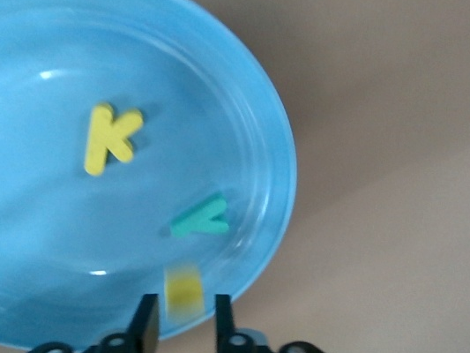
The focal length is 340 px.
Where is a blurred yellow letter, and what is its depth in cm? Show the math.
Location: (184, 288)
Edge pixels: (182, 268), (186, 321)
Span in the image = sqrt((186 - 182)^2 + (321 - 268)^2) = 53 px
True span: about 3.2 cm
Distance = focal length * true span / span in the image = 340 * 3.2 / 53 = 20.5 cm
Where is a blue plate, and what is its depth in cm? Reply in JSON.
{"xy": [1, 261], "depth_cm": 17.9}
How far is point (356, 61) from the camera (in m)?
0.169
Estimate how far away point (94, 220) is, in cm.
17.9
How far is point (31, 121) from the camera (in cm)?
15.0
